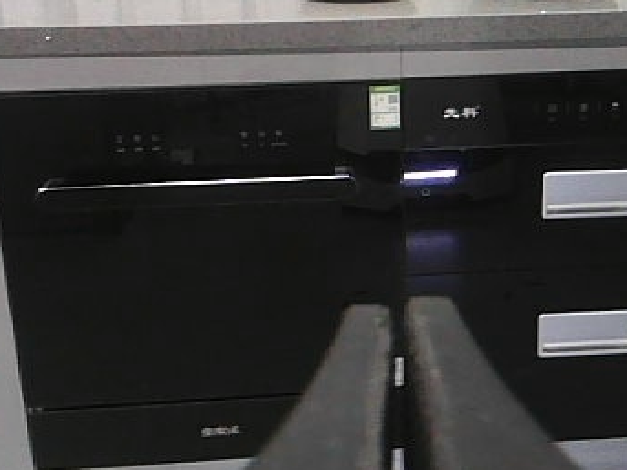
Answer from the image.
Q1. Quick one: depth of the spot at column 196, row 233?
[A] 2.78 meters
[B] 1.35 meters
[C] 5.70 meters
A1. [B] 1.35 meters

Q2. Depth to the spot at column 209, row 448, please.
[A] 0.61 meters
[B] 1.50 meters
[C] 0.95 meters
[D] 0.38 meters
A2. [B] 1.50 meters

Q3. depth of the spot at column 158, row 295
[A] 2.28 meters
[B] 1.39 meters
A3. [B] 1.39 meters

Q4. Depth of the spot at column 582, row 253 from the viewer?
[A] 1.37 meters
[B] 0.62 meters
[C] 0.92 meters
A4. [A] 1.37 meters

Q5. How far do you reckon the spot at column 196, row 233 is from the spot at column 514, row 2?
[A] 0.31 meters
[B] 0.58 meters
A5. [B] 0.58 meters

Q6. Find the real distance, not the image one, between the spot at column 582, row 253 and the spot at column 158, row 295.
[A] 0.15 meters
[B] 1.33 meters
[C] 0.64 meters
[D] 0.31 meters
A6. [C] 0.64 meters

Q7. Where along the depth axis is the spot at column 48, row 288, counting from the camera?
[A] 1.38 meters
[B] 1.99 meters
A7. [A] 1.38 meters

